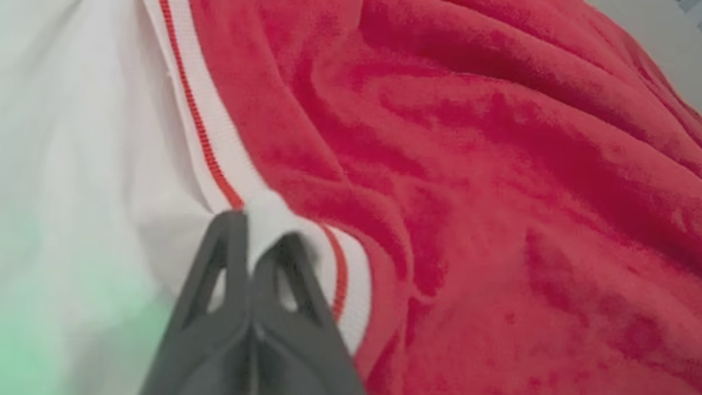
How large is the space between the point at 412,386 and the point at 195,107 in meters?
0.080

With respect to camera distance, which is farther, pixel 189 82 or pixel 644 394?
pixel 644 394

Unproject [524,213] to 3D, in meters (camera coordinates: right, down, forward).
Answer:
(0.052, 0.004, 0.202)

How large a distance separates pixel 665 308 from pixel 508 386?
6.9cm

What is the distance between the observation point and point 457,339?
16.7 centimetres

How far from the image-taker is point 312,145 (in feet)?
0.500

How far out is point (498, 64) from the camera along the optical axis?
21.7 centimetres

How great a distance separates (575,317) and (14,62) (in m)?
0.167

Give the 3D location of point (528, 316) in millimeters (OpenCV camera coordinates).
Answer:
(48, 32, 187)

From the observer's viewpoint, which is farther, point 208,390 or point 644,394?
point 644,394

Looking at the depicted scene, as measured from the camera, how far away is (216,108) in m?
0.138

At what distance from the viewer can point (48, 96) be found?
0.371 feet

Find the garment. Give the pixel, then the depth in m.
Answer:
(470, 168), 0.199 m

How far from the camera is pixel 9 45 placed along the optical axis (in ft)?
0.390

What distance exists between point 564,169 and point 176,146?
141mm

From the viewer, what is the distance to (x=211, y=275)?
8.6 centimetres

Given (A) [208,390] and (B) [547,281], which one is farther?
(B) [547,281]

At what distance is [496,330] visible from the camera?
17.7cm
